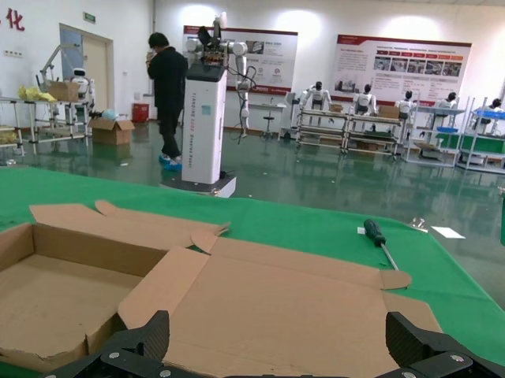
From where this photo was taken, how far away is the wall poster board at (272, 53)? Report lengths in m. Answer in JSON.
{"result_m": 6.361}

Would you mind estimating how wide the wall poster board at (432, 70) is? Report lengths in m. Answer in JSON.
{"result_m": 1.125}

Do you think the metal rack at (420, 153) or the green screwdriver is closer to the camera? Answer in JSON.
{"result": "green screwdriver"}

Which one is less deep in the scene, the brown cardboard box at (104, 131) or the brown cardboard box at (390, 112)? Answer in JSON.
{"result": "brown cardboard box at (104, 131)"}

